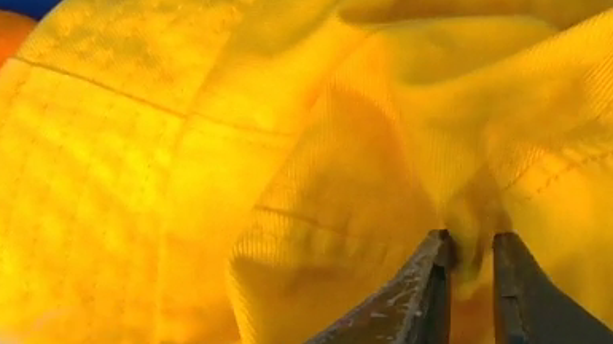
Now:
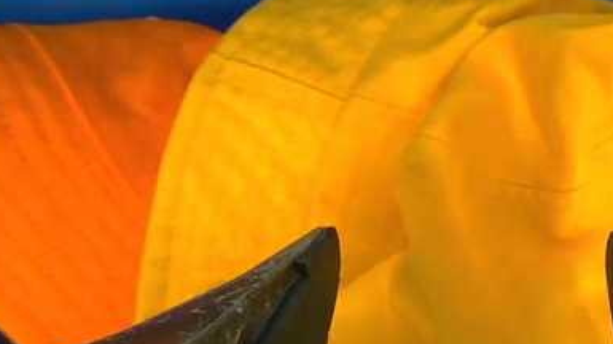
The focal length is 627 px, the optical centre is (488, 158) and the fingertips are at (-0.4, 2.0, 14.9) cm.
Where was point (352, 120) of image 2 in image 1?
[196, 144]
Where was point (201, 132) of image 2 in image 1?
out of view
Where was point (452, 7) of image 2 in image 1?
out of view
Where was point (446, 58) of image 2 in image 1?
[308, 64]
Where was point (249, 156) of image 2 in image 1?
[66, 193]
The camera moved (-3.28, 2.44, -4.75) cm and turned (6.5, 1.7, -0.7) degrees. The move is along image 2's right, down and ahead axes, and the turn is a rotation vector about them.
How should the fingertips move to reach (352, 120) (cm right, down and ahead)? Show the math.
Same point in image 1: (196, 144)
Lens distortion: small
With the camera's turn undone = (196, 144) rotated by (-6.5, -1.7, 0.7) degrees = (172, 212)
Disparity in x = 172 - 352 = -180 px
Pixels from centre = 172 - 488 = -316 px
Depth = (focal length * move right - pixels from centre * move ahead) / disparity = (627 * (-3.28) - (-316) * (-4.75)) / (-180) = (-2056.56 - 1501) / (-180) = -3557.56 / (-180) = 19.8 cm
Right of the camera = (x - centre x) * depth / focal length = (352 - 488) * 19.8 / 627 = -4.3 cm
Down from the camera = (y - centre y) * depth / focal length = (120 - 158) * 19.8 / 627 = -1.2 cm
Offset = (right, down, depth) - fingertips = (-4.3, -1.2, 19.8) - (-0.4, 2.0, 14.9) = (-3.9, -3.2, 4.9) cm
Would closing now pinch that exact spot? no
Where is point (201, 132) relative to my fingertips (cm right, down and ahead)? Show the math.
Same point in image 1: out of view, so can't triangulate
Depth by eye ~ 19.0 cm
Right of the camera = (x - centre x) * depth / focal length = (201 - 488) * 19.0 / 627 = -8.7 cm
Down from the camera = (y - centre y) * depth / focal length = (132 - 158) * 19.0 / 627 = -0.8 cm
Offset = (right, down, depth) - fingertips = (-8.7, -0.8, 19.0) - (-0.4, 2.0, 14.9) = (-8.3, -2.8, 4.1) cm
Would closing now pinch that exact spot? no
